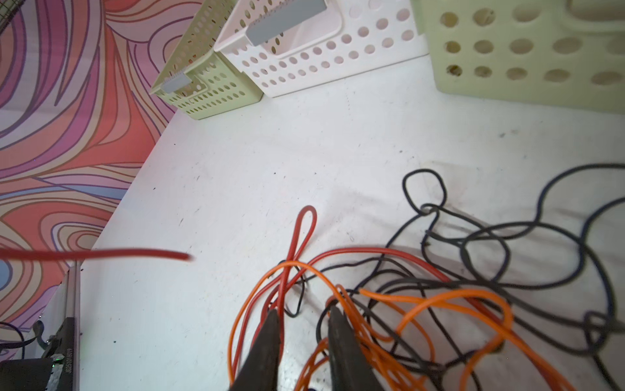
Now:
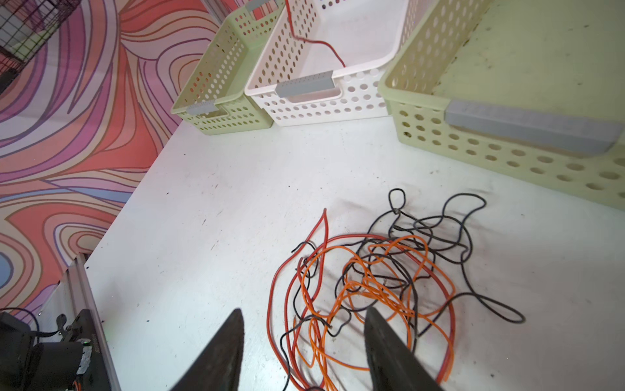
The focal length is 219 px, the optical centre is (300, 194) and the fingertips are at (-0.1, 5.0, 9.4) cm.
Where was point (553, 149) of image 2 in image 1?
out of view
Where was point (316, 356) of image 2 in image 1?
out of view
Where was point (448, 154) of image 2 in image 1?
[541, 97]
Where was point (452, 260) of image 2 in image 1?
[561, 318]
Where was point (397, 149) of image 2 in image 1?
[435, 102]
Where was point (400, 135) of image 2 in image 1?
[441, 77]
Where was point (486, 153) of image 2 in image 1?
out of view
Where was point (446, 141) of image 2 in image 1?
[543, 64]
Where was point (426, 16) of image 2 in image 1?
out of view
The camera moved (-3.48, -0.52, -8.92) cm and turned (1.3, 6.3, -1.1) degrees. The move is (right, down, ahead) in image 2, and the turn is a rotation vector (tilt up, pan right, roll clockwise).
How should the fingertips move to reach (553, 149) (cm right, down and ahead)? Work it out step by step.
Same point in image 1: out of view, so can't triangulate
Depth ≈ 14.7 cm
Right of the camera ≈ 17.0 cm
Down from the camera ≈ -2.8 cm
From the fingertips = (right, down, depth) - fingertips = (17.0, -2.8, 14.7) - (-0.1, 5.0, 9.4) = (17.1, -7.8, 5.3) cm
Would the fingertips close on that exact spot? no
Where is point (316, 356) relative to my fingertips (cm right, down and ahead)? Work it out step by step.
Same point in image 1: out of view, so can't triangulate
Depth ≈ 19.9 cm
Right of the camera ≈ 1.5 cm
Down from the camera ≈ 13.8 cm
From the fingertips = (right, down, depth) - fingertips = (1.5, 13.8, 19.9) - (-0.1, 5.0, 9.4) = (1.6, 8.8, 10.5) cm
Would the fingertips close on that exact spot? no
